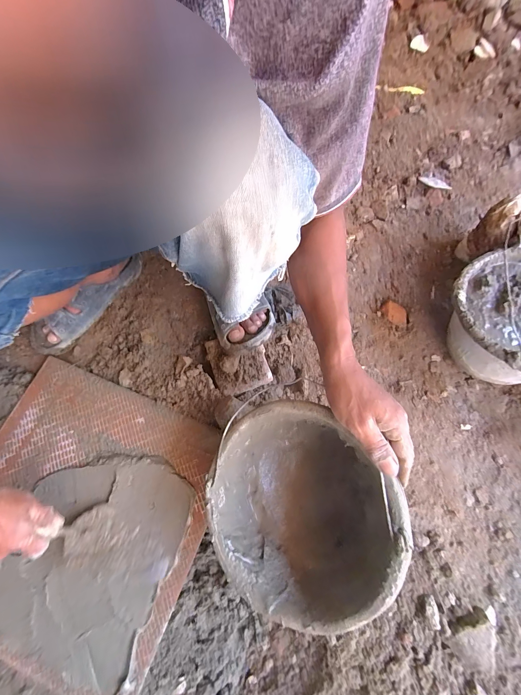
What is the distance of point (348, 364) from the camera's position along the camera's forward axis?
30.1 cm

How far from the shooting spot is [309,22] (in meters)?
0.16

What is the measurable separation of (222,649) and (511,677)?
0.42 m

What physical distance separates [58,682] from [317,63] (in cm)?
73.8

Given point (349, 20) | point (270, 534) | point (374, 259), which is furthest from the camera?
point (374, 259)

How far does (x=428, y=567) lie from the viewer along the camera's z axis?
450mm

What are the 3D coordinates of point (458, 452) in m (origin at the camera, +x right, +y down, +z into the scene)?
(0.349, 0.185, 0.497)

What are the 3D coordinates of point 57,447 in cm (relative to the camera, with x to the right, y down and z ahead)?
(-34.9, 17.1, 48.3)

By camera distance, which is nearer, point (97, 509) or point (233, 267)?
point (233, 267)

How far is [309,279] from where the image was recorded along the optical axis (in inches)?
13.65

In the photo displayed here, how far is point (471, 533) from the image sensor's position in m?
0.47

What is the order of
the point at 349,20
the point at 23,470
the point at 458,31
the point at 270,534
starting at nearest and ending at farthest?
the point at 349,20, the point at 270,534, the point at 23,470, the point at 458,31

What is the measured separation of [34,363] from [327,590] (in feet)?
2.04

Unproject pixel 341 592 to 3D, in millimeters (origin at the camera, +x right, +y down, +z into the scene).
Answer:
(95, 289, 332)

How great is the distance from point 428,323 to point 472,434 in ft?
0.73

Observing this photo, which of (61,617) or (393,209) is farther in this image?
(393,209)

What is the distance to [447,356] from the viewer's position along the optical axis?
1.861 ft

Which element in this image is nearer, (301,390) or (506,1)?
(301,390)

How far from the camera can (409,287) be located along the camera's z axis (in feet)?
1.98

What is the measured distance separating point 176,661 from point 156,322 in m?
0.54

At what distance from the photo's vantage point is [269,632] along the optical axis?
425mm

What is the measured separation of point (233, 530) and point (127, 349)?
14.67 inches

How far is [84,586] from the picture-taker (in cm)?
42.0
